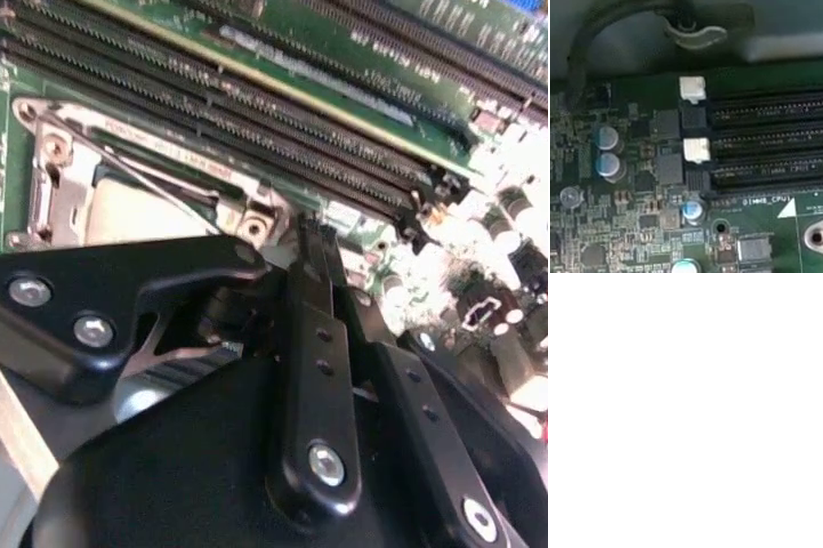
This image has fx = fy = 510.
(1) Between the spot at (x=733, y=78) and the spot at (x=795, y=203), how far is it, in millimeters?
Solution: 50 millimetres
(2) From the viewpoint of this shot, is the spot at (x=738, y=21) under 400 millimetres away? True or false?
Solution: True
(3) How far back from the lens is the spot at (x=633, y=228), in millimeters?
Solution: 178 millimetres
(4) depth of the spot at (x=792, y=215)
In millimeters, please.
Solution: 169 millimetres
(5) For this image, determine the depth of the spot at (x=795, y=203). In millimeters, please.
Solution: 169 millimetres
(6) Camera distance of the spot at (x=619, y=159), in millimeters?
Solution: 179 millimetres
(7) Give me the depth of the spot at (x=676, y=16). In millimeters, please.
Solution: 162 millimetres
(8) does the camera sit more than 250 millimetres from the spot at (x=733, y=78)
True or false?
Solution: False
